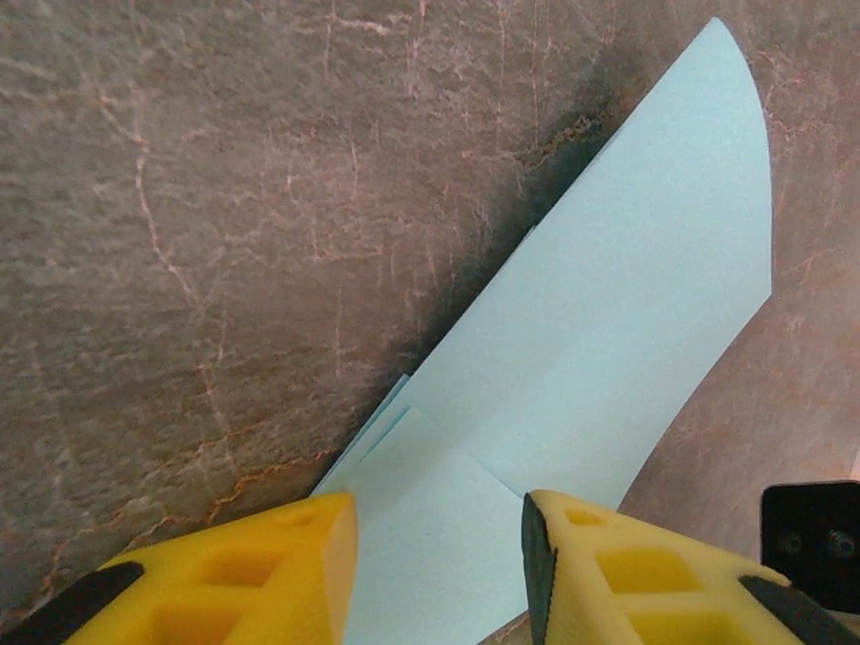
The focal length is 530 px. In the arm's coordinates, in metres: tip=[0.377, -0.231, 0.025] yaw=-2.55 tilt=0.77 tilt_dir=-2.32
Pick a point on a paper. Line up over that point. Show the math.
Paper: pixel (440, 556)
Spot straight below the gripper: (398, 498)
Error right in the picture ≈ 0.011 m
Error up in the picture ≈ -0.019 m
Picture right, in the arm's axes = (cos(yaw), sin(yaw)) = (cos(-2.55), sin(-2.55)) = (-0.830, -0.558)
Picture up, in the arm's axes = (-sin(yaw), cos(yaw)) = (0.558, -0.830)
Move = error right × picture right + error up × picture up = 0.011 × (-0.830, -0.558) + (-0.019) × (0.558, -0.830) = (-0.020, 0.010) m
New position = tip + move = (0.377, -0.231) + (-0.020, 0.010) = (0.357, -0.221) m
Distance to move = √((-0.020)² + 0.010²) = 0.022 m
Lined up before moving (within 0.02 m)? 0.022 ≥ 0.02, so no
